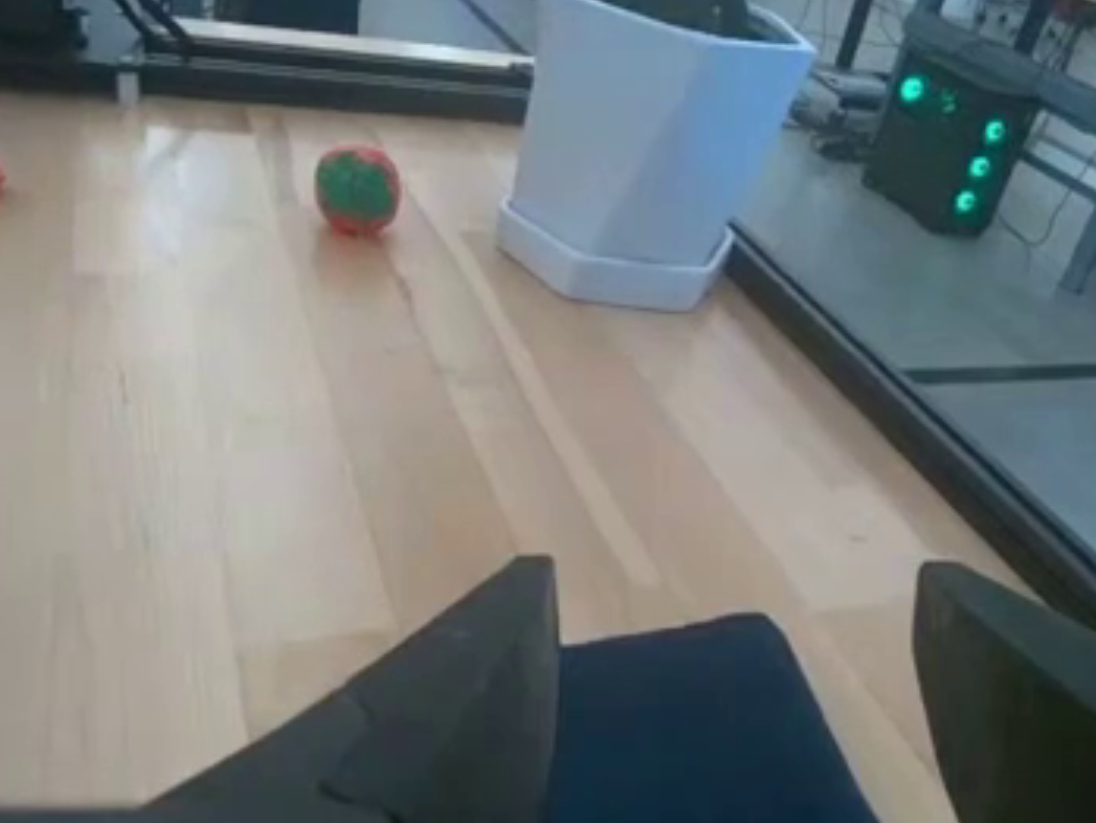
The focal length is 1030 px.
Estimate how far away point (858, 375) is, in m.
0.496
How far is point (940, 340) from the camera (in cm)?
260.6
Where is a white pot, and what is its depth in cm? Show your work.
Pixel: (657, 98)
Edges: (598, 300), (672, 27)
Size in pixels = √((672 − 598)² + (300 − 27)²) = 283 px
Physical size ≈ 13.6 cm
Distance = focal length × physical size / size in pixels = 1030 × 13.6 / 283 = 49.5 cm
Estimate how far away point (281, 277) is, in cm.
48.2
